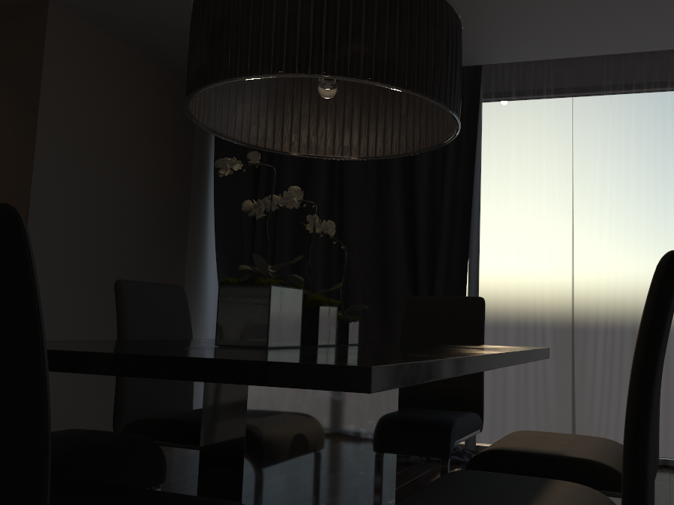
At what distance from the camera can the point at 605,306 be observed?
4.15 m

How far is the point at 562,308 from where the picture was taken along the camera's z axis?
422 centimetres

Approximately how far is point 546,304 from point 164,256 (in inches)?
101

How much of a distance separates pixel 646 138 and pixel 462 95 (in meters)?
1.26

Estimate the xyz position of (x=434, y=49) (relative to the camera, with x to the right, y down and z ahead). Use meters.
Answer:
(0.26, -0.54, 1.73)

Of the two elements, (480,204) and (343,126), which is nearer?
(343,126)

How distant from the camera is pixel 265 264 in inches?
65.5

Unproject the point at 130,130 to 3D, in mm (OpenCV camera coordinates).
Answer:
(-1268, -758, 4309)

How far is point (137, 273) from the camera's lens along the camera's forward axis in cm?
436

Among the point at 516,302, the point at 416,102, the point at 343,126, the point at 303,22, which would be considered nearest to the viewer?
the point at 303,22

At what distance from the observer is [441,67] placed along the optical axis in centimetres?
175

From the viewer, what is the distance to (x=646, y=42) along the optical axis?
12.0ft

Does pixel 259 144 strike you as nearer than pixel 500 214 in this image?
Yes

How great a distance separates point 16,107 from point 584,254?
135 inches

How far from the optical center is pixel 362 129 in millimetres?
2038

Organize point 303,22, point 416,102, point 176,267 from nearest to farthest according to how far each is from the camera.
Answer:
1. point 303,22
2. point 416,102
3. point 176,267

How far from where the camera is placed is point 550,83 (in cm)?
438

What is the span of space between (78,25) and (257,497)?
3.26 metres

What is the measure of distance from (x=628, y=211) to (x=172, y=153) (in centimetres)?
309

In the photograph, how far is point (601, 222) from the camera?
163 inches

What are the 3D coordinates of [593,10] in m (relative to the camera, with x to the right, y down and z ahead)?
(1.34, -1.27, 3.34)

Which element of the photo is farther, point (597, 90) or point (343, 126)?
point (597, 90)

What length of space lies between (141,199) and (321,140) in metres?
2.50
